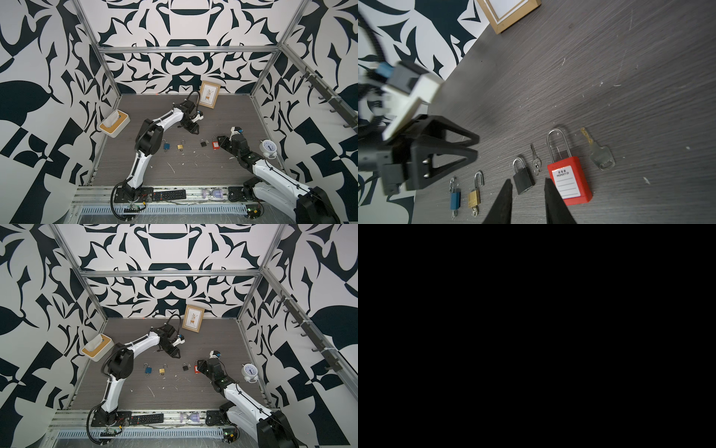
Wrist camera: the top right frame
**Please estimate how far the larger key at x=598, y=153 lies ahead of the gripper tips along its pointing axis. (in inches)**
2.0 inches.

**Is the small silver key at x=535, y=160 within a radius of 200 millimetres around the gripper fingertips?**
Yes.

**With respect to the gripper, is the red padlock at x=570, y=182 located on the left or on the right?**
Right.

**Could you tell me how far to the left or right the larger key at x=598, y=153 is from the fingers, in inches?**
3.3 inches right.

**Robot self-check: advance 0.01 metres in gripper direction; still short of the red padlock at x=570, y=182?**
Yes.

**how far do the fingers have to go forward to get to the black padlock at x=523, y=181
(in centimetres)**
7.0 centimetres.

